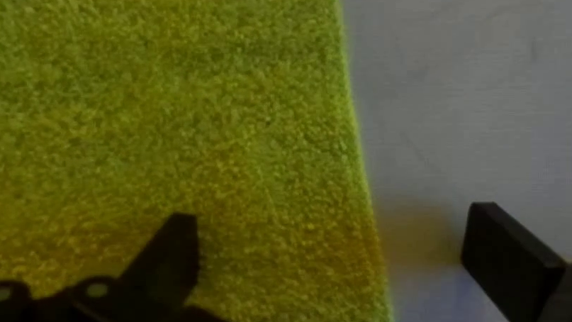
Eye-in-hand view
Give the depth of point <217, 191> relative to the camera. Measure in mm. approximately 151 mm
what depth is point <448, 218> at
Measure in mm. approximately 169 mm
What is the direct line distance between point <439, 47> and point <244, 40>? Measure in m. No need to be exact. approximately 0.06 m
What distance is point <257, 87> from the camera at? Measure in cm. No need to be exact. approximately 15 cm
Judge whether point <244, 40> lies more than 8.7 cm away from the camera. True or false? true
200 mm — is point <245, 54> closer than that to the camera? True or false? true
